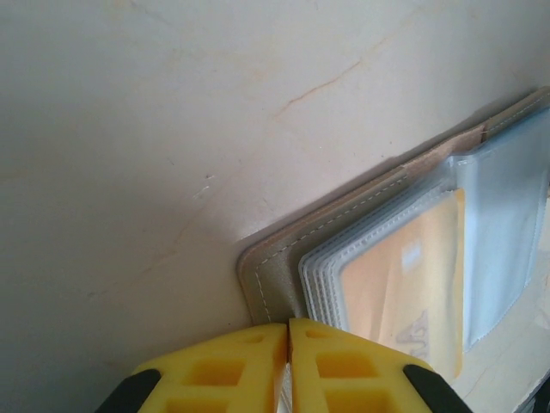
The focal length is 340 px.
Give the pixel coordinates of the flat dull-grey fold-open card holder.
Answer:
[268, 288]

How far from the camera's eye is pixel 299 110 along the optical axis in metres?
0.072

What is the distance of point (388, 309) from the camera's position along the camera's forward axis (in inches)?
3.88

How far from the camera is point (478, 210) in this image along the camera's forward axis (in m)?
0.123

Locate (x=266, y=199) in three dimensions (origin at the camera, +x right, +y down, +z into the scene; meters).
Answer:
(-0.002, -0.001, 0.074)

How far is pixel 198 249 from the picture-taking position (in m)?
0.068

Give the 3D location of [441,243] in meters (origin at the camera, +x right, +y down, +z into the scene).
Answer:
(0.053, 0.012, 0.107)

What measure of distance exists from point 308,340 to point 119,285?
0.134 feet

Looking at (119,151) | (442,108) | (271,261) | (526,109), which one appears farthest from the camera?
(526,109)

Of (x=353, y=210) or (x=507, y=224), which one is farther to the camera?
(x=507, y=224)

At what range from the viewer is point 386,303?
3.82 inches

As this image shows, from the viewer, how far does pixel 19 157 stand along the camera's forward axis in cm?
4.8

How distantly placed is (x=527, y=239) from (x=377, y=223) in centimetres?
12.7

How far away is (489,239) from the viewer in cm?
13.8

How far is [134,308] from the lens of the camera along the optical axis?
63mm

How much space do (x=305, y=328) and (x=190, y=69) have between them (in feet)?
0.200

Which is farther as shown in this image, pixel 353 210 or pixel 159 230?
pixel 353 210

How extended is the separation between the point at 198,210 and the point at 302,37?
40 millimetres
